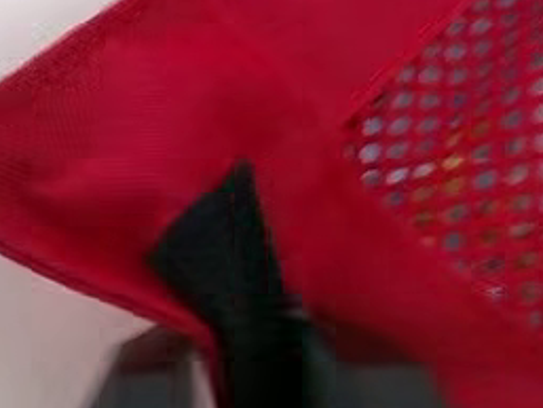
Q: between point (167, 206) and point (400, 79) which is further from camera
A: point (400, 79)
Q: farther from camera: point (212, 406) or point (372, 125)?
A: point (372, 125)
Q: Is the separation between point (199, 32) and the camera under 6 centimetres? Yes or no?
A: no
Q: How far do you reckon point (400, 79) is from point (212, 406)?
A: 5.5 centimetres
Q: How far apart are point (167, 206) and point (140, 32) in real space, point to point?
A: 2.4 centimetres
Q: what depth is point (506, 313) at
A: 11.2 centimetres
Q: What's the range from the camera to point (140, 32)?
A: 10.7 centimetres
